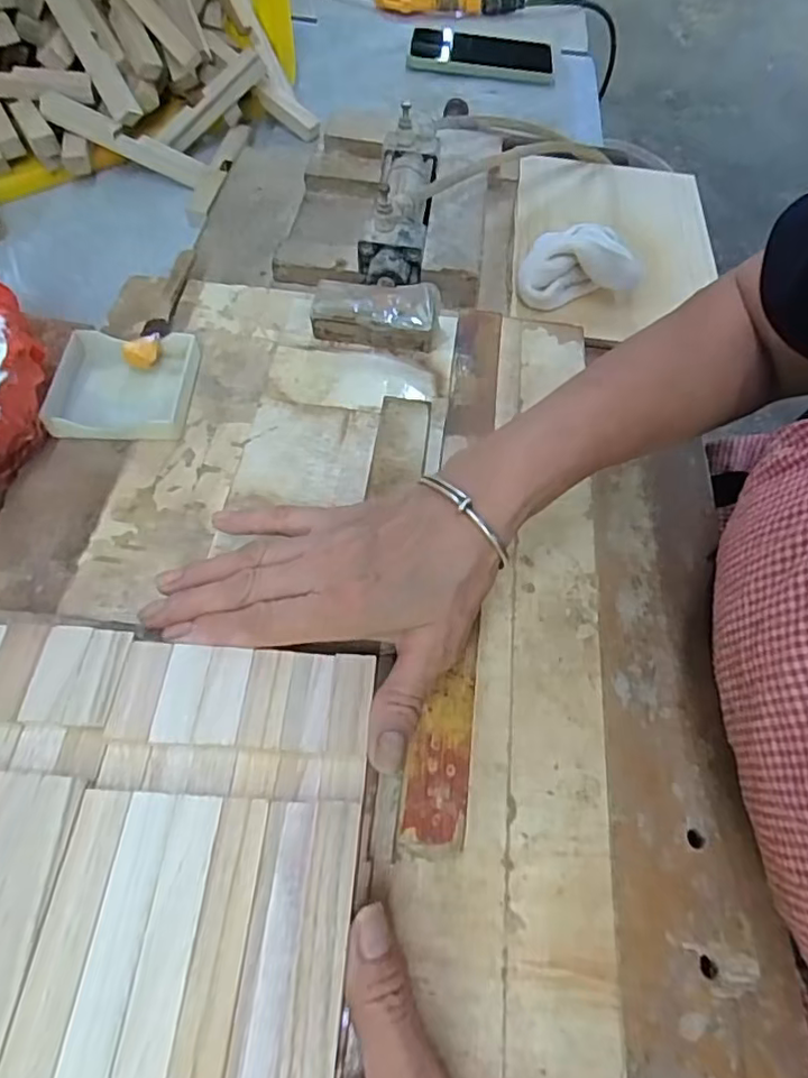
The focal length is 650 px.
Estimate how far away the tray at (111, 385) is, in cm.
39.6
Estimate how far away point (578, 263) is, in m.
0.472
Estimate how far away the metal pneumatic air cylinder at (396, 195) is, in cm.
48.1
